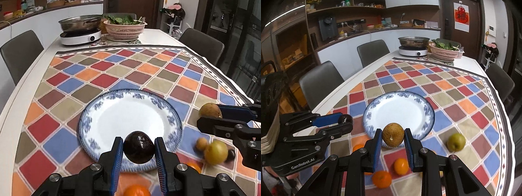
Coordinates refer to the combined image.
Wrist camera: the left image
the dark avocado located at <139, 150> depth value: 11.2 cm
the dark avocado located at <139, 150> width: 2.6 cm
